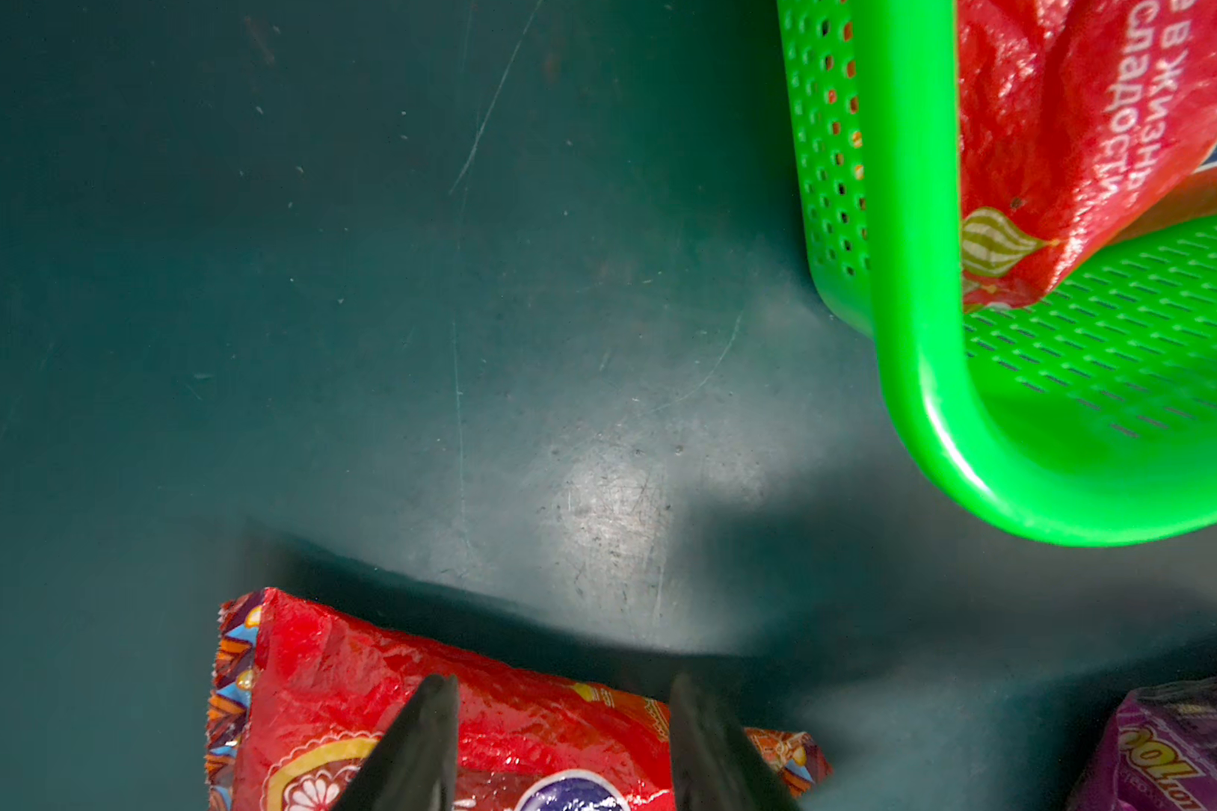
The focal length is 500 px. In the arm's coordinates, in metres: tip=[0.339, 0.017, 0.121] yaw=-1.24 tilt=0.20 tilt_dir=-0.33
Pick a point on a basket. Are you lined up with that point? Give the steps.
Basket: at (1094, 413)
Going straight down, the gripper lands at: (532, 472)
Gap right in the image ≈ 0.146 m
Gap up in the image ≈ 0.038 m
Image right, in the arm's axes = (cos(yaw), sin(yaw)) = (cos(-1.24), sin(-1.24)) = (0.325, -0.946)
Image up, in the arm's axes = (-sin(yaw), cos(yaw)) = (0.946, 0.325)
Move = gap right × image right + gap up × image up = 0.146 × (0.325, -0.946) + 0.038 × (0.946, 0.325) = (0.083, -0.126) m
New position = tip + move = (0.339, 0.017) + (0.083, -0.126) = (0.422, -0.109) m
Distance to move = √(0.083² + (-0.126)²) = 0.151 m
Lined up (within 0.02 m)? 0.151 ≥ 0.02, so no
